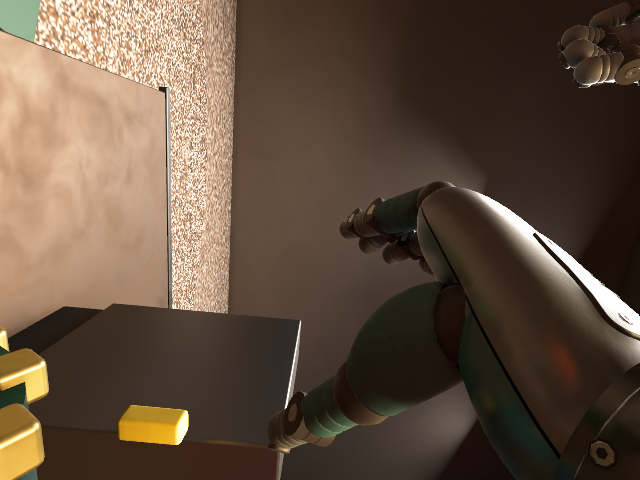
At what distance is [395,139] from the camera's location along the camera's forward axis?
2.44 meters

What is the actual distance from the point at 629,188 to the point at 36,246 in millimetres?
3267

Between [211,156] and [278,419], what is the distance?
207.0 centimetres

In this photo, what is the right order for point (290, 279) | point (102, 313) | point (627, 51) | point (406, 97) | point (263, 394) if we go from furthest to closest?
point (290, 279) → point (406, 97) → point (102, 313) → point (263, 394) → point (627, 51)

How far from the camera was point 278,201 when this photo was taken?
256.0 cm

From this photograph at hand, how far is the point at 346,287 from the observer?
8.861 feet

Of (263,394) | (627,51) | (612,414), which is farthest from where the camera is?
(263,394)

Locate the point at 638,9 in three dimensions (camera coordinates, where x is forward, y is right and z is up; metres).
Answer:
(0.200, 0.180, 0.130)

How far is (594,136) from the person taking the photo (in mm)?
2407

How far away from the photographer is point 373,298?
2717mm

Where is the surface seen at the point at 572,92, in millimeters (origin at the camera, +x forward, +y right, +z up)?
(2346, 1671, 976)

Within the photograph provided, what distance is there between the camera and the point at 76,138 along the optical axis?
35.4cm

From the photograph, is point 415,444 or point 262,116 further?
point 415,444

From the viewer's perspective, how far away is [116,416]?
212mm

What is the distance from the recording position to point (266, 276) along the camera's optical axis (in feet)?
8.84

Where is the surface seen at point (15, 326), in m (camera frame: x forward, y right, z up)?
(0.302, -0.259, -0.074)

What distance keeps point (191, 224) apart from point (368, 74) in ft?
4.94

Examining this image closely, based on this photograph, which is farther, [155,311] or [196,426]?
[155,311]

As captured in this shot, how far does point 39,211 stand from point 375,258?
2.42 m

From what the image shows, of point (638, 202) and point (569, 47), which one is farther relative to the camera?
point (638, 202)

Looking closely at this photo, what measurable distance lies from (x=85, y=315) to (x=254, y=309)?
2.48m

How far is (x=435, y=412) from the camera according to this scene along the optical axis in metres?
2.94

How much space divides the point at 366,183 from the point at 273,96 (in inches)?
34.14
